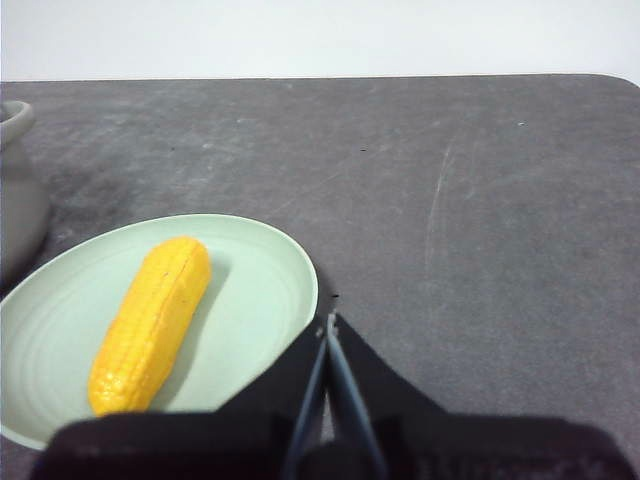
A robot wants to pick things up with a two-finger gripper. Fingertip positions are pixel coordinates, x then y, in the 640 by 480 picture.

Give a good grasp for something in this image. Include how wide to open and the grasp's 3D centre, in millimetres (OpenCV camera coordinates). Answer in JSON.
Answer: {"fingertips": [[95, 345], [217, 338]], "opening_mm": 73, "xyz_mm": [-103, 62, 272]}

